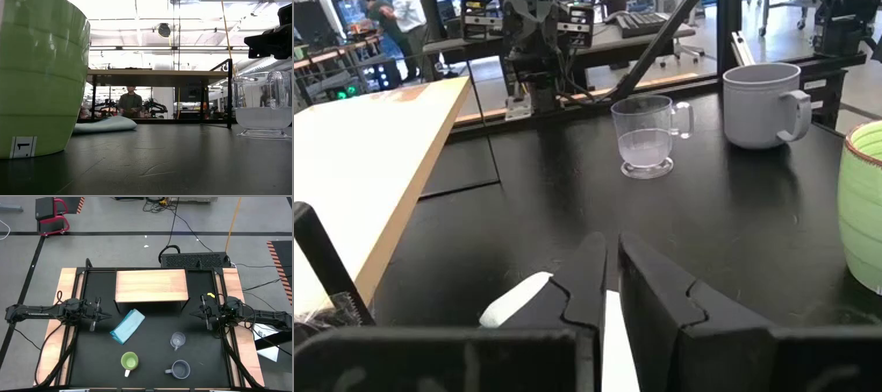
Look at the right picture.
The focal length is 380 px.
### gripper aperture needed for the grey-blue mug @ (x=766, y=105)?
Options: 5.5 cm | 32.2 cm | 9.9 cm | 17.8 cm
9.9 cm

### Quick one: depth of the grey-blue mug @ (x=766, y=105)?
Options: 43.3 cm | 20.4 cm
43.3 cm

